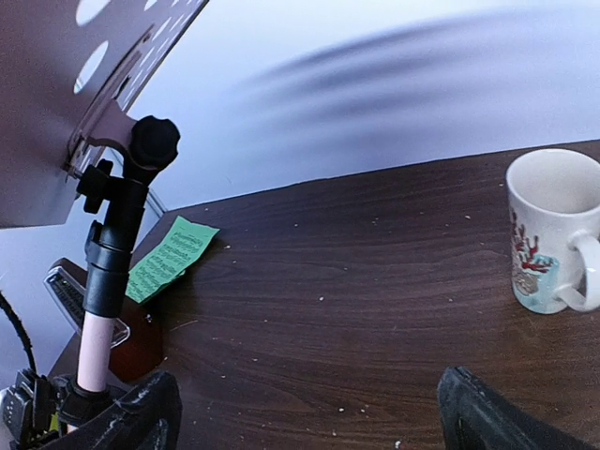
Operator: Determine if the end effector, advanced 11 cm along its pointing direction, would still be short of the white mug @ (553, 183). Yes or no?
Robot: Yes
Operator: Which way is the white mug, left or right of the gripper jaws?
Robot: Right
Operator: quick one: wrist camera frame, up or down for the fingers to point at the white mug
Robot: Up
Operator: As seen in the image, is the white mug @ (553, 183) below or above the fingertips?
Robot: Above
